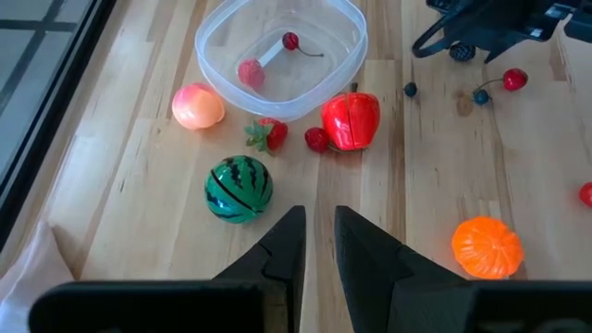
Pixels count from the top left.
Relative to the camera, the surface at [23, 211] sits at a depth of 32.0 centimetres.
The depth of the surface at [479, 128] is 31.4 centimetres.
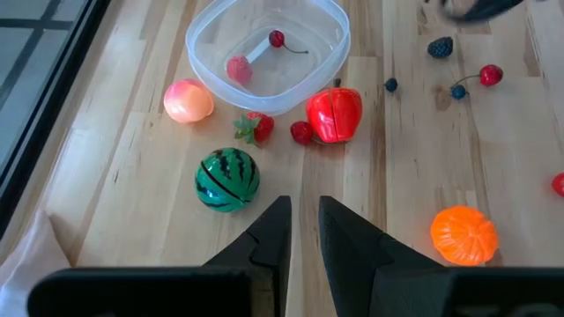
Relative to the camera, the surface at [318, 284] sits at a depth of 26.4 centimetres.
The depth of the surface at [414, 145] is 30.8 centimetres.
